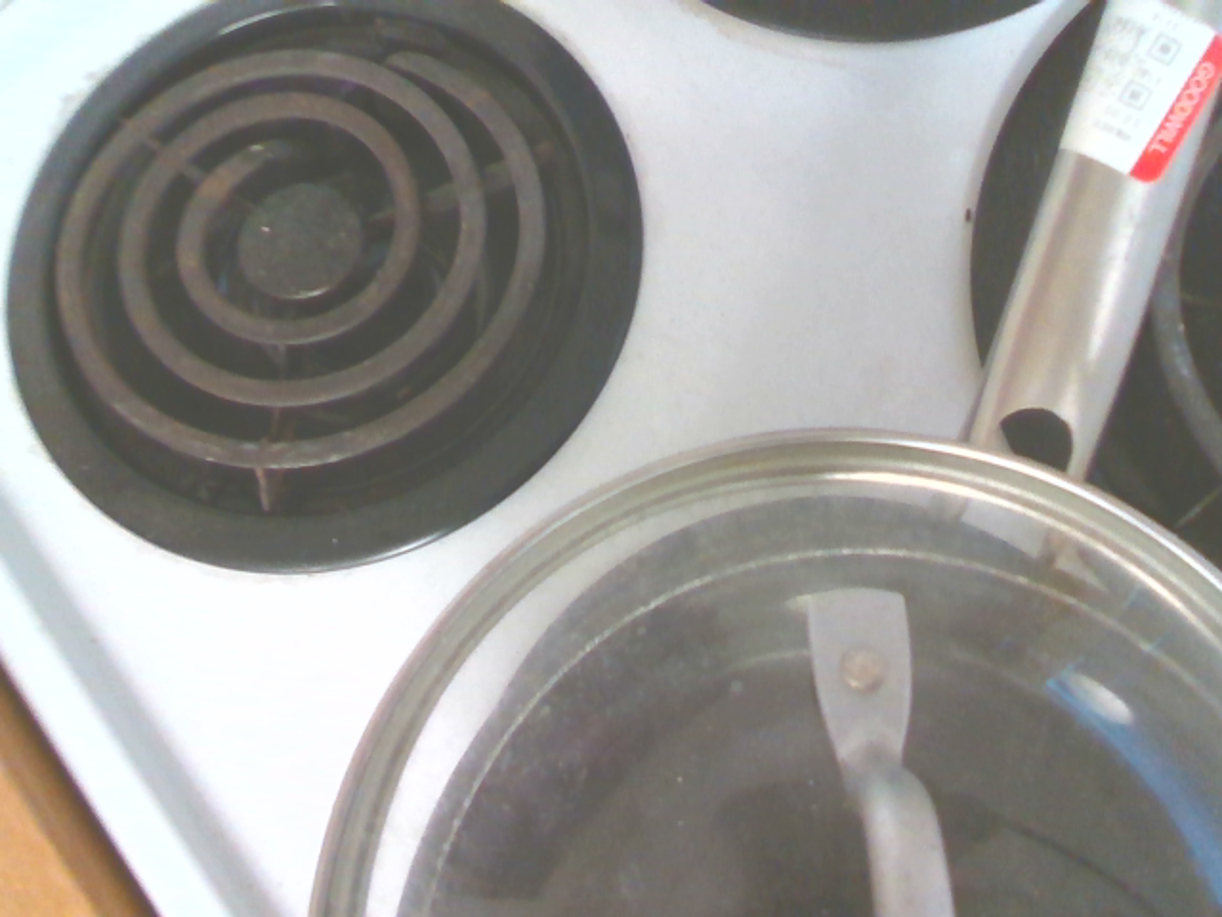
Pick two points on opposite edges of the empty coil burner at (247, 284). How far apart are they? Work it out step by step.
True span ≈ 18.1 cm
Opposite edges: (12, 284), (636, 284)
Span in the image = 636 - 12 = 624 px
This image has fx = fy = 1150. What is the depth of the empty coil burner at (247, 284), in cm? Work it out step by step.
Depth = focal length * true span / span in the image = 1150 * 18.1 / 624 = 33.4 cm
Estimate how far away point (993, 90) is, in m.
0.33
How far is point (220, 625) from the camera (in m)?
0.31
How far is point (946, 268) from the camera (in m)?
0.32
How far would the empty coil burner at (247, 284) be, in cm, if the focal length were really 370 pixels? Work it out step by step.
Depth = focal length * true span / span in the image = 370 * 18.1 / 624 = 10.7 cm
